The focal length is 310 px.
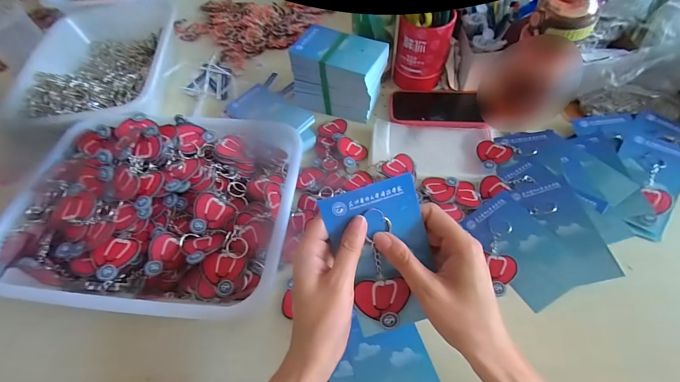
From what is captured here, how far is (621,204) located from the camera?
1.310ft

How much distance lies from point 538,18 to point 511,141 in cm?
16.6

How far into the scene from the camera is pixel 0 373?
0.397m

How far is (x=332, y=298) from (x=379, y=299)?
0.063 m

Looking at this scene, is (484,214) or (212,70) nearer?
(484,214)

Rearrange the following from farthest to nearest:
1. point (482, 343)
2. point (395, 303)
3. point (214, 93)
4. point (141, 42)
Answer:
point (141, 42), point (214, 93), point (395, 303), point (482, 343)

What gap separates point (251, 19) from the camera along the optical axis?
69.9 centimetres

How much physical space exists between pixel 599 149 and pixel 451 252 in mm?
379

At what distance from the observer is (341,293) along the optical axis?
8.88 inches

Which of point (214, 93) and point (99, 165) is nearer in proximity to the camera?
point (99, 165)

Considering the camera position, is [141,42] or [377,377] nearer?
[377,377]

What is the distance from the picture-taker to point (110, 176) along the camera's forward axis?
1.278ft

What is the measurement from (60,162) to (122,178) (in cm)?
11.1

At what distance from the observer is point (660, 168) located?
0.420 metres

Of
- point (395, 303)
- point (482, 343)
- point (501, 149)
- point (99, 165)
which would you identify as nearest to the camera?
point (482, 343)

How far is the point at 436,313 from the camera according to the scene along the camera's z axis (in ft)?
0.738

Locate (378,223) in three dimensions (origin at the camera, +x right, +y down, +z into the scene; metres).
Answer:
(0.033, 0.027, 0.257)

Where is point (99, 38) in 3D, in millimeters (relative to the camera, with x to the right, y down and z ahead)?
(-524, -331, 666)

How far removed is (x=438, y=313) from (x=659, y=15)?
0.612 m

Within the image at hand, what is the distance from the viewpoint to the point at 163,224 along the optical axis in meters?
0.387

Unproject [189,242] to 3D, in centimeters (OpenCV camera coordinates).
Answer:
(-18.7, 6.4, 37.9)

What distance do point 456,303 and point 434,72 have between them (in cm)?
43.5

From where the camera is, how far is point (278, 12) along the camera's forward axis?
2.356 feet
